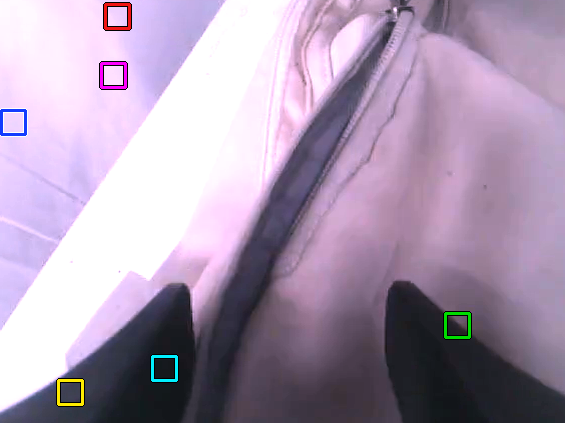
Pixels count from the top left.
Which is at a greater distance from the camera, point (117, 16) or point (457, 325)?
Point (117, 16)
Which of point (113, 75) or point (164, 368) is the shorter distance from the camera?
Point (164, 368)
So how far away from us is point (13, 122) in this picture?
44.4 cm
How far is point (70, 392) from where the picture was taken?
7.4 cm
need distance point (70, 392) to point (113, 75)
47.4 cm
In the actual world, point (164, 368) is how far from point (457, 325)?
5.6 cm
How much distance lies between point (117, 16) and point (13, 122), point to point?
14.3 cm
